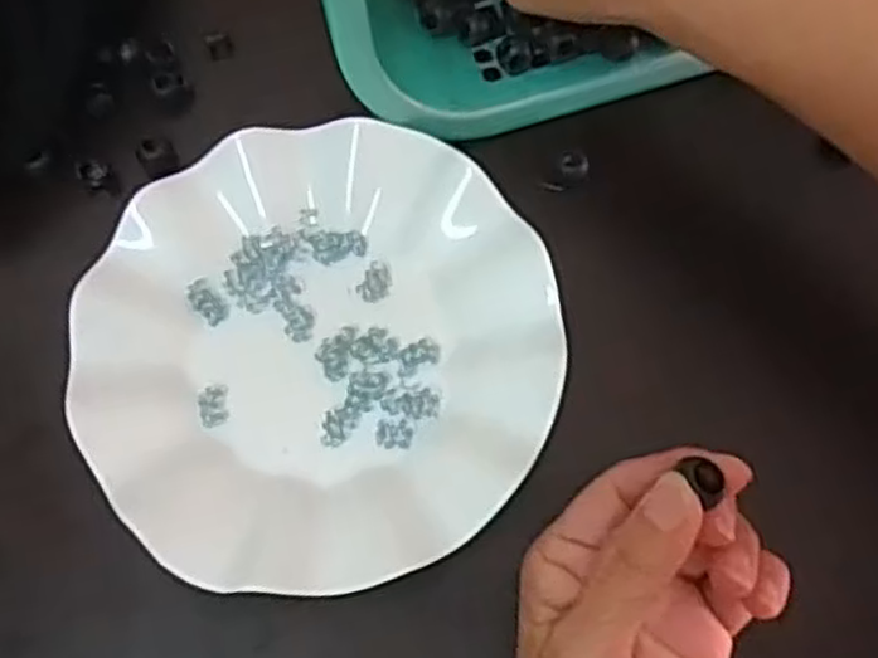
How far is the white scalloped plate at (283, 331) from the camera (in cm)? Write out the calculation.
Edges: (69, 359), (567, 359)
Real size ≈ 19.5 cm
Size in pixels = 567 - 69 = 498 px
Focal length ≈ 930 px
Distance = focal length · real size / size in pixels = 930 · 19.5 / 498 = 36.4 cm
